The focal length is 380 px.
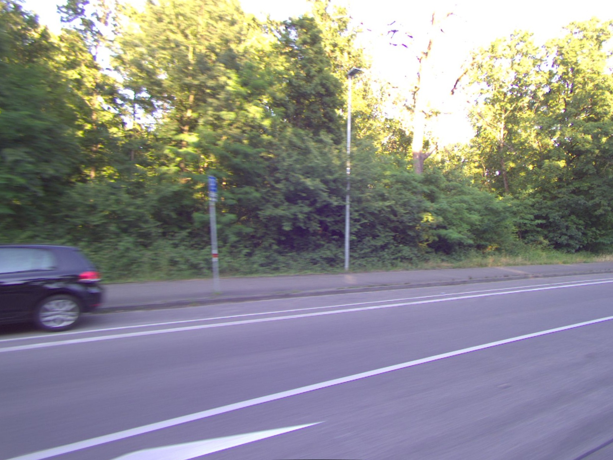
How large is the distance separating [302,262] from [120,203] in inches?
288

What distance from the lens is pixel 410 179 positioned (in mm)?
20598

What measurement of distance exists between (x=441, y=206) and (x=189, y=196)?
44.6ft

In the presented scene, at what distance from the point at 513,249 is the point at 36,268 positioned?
27.1 metres

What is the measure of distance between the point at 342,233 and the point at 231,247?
6.55 metres

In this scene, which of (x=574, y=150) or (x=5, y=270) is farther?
(x=574, y=150)

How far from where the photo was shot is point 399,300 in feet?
32.6

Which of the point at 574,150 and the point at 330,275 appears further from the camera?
the point at 574,150

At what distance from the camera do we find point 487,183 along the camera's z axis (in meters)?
38.1

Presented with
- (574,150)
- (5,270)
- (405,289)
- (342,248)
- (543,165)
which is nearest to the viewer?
(5,270)

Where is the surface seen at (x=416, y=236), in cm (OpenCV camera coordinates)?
(590, 34, 1995)

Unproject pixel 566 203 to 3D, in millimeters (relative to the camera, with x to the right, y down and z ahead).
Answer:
(21805, -2117, 30838)

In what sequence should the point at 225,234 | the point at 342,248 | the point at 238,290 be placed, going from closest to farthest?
1. the point at 238,290
2. the point at 225,234
3. the point at 342,248

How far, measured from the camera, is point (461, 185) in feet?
81.6

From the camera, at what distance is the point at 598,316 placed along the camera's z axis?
7.48 meters

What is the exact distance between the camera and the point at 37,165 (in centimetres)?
1230

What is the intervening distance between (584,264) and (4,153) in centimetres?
2863

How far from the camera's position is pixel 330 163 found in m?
16.3

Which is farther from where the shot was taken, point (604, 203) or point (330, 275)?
point (604, 203)

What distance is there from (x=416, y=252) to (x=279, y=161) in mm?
8963

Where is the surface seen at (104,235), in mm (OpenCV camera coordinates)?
(-7022, 177, 13456)

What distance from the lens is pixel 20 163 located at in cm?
1128

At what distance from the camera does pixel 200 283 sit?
12.1m
